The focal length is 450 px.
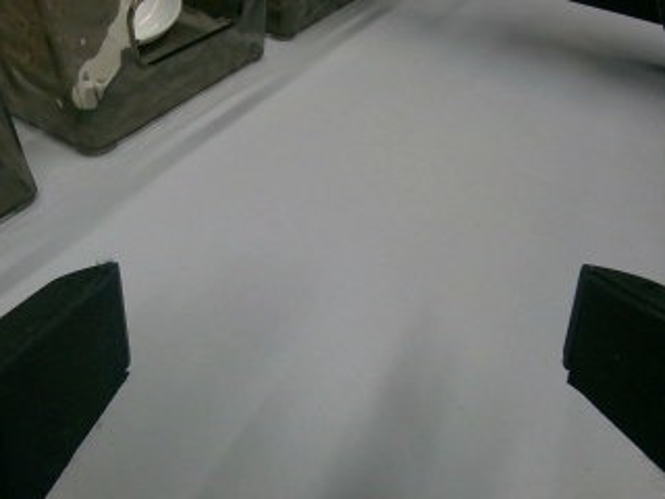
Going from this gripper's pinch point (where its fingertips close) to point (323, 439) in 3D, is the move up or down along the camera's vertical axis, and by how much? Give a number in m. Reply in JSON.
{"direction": "down", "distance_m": 0.052}

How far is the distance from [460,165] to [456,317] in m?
0.10

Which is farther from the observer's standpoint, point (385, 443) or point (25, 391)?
point (385, 443)

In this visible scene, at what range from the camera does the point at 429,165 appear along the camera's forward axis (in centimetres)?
24.9

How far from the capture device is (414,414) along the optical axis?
152mm

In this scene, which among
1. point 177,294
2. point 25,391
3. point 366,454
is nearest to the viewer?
point 25,391

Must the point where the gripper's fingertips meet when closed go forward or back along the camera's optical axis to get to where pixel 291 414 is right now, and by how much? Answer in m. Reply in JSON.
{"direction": "forward", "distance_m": 0.030}

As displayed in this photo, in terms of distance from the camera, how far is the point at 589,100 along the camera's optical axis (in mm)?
330

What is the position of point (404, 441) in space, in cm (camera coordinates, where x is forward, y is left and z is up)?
(14.5, -2.3, -6.1)

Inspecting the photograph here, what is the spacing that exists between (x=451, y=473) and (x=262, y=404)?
62 mm

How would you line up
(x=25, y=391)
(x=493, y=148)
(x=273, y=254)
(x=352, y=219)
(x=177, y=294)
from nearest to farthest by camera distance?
(x=25, y=391)
(x=177, y=294)
(x=273, y=254)
(x=352, y=219)
(x=493, y=148)

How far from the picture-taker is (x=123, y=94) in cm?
20.5

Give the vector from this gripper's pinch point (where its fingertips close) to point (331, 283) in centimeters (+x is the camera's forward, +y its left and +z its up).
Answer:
(6.9, 0.3, -0.6)

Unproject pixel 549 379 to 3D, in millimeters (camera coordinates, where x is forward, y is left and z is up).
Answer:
(170, -80, -48)

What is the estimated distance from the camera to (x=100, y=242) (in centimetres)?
17.7

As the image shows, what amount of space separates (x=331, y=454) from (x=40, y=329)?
0.10 meters

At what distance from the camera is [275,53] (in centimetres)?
31.0

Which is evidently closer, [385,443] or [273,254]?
[385,443]

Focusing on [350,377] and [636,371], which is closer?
[636,371]

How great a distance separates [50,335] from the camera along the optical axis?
63mm

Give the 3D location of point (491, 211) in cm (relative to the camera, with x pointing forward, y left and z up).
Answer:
(23.1, -7.9, 1.9)

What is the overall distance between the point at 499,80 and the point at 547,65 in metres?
0.06

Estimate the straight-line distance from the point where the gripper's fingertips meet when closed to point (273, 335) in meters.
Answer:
0.06

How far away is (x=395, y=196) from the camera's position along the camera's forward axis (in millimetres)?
226

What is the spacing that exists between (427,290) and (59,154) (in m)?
0.18

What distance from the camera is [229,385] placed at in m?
0.15

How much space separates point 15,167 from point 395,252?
15.9cm
